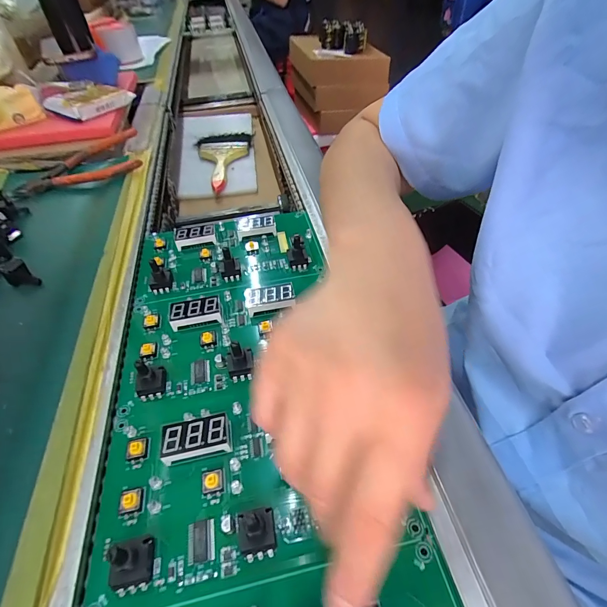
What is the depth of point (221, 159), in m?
0.634
